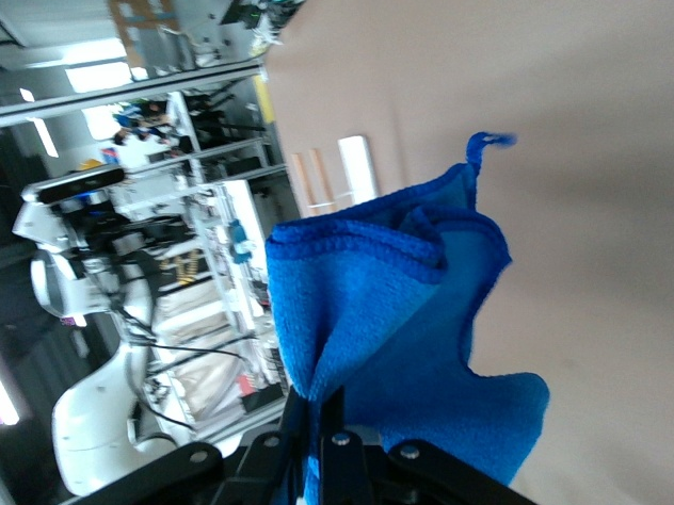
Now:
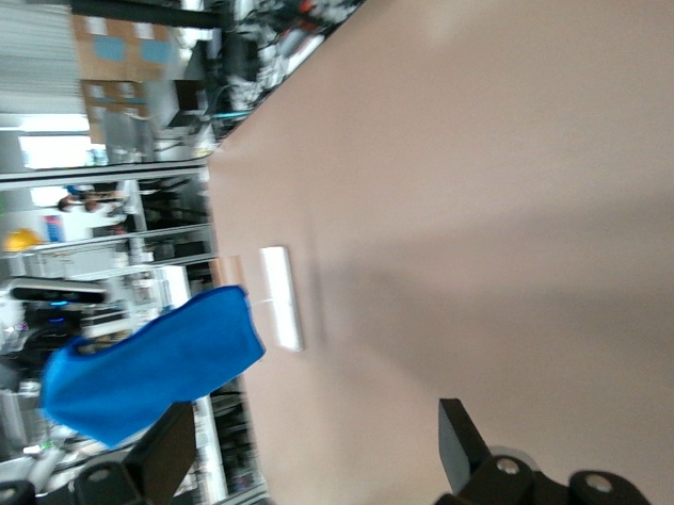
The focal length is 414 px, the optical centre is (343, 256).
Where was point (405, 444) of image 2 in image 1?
[510, 312]
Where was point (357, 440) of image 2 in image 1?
hidden
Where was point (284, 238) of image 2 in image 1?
[362, 125]
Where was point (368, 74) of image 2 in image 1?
out of view
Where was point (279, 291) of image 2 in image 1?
[361, 182]
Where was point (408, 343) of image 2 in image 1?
[516, 210]
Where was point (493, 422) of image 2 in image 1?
[618, 274]
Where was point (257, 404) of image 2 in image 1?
hidden
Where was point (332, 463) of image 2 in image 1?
hidden
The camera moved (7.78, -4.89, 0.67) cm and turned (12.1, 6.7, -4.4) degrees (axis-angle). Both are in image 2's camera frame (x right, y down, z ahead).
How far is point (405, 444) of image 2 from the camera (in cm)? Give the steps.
Match in image 1: (510, 312)
Lens distortion: small
With the camera's turn undone = (510, 312) rotated by (-12.1, -6.7, 4.4) degrees = (455, 412)
Shift in x = 455 - 405 = 50 px
Pixels from centre = 455 - 343 = 112 px
Depth = (focal length · move right - pixels from centre · move ahead) / shift = (414 · 7.78 - 112 · 0.67) / 50 = (3220.92 - 75.04) / 50 = 3145.88 / 50 = 62.9 cm
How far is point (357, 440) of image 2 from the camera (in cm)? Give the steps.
Match in image 1: hidden, so can't triangulate
Depth ≈ 76.3 cm
